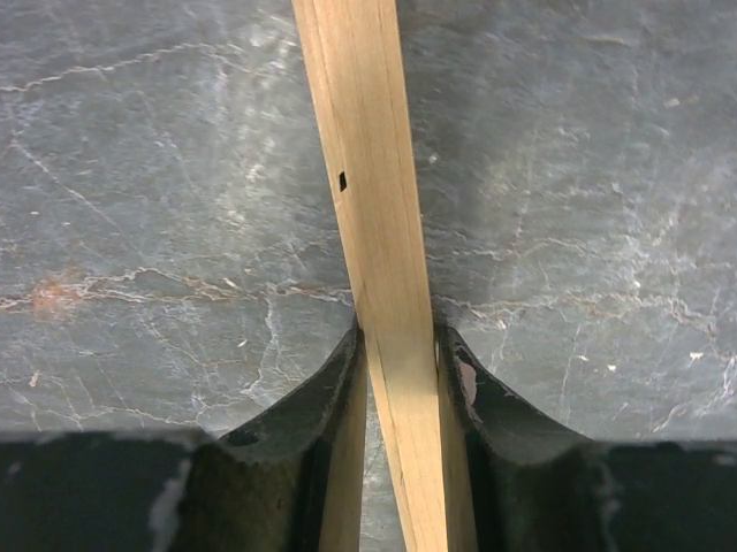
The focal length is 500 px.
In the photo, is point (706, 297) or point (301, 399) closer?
point (301, 399)

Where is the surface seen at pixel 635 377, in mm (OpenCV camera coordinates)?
(86, 33, 153)

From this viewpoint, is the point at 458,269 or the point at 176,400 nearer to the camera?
the point at 458,269

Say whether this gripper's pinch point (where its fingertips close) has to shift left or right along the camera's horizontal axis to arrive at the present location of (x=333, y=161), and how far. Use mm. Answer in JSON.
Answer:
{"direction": "left", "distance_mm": 19}

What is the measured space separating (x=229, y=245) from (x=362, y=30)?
0.07m

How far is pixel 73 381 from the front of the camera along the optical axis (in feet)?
0.55

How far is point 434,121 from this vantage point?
11.7cm

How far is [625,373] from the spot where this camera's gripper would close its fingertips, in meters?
0.07

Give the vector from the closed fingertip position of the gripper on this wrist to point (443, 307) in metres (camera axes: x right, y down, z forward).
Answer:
(0.011, -0.010, -0.005)

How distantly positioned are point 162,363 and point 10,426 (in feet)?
0.22

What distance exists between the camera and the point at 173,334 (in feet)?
0.51

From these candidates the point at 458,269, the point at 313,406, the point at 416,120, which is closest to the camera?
the point at 313,406

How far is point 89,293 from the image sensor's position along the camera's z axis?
149mm

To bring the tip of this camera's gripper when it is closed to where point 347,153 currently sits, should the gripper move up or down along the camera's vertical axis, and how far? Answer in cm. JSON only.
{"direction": "up", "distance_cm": 4.8}

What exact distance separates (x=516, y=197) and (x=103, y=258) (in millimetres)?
113

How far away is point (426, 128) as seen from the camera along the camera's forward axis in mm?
118

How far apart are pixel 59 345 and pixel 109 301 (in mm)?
26

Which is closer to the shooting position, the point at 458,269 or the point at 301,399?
the point at 301,399

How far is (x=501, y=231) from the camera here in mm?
130

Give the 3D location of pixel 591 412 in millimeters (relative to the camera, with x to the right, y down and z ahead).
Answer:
(76, 46, 162)

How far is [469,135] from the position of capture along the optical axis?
11.8 centimetres

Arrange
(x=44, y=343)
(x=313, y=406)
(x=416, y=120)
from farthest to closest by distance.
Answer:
(x=44, y=343) → (x=416, y=120) → (x=313, y=406)

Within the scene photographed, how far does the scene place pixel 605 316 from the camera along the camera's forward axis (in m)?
0.14

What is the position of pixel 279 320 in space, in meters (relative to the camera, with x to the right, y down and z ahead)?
(-0.026, 0.013, 0.150)

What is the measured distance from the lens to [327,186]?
0.13m

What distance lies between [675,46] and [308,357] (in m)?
0.13

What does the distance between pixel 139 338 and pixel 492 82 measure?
12.4 centimetres
